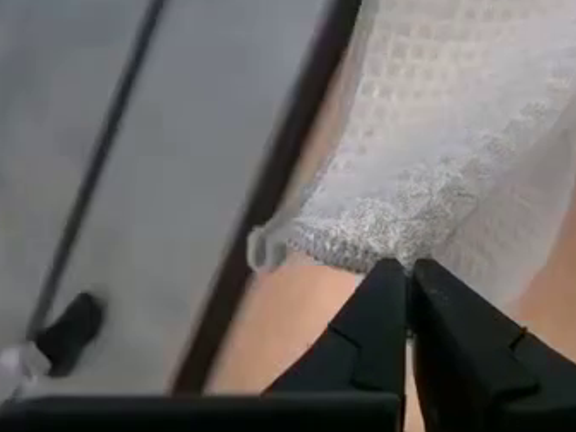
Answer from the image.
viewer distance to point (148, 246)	1.7 m.
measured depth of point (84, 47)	2.0 m.
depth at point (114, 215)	1.8 m.
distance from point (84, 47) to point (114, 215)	0.6 m.
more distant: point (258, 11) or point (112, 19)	Point (112, 19).
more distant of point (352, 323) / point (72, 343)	Point (72, 343).
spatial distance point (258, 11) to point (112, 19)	0.6 m.
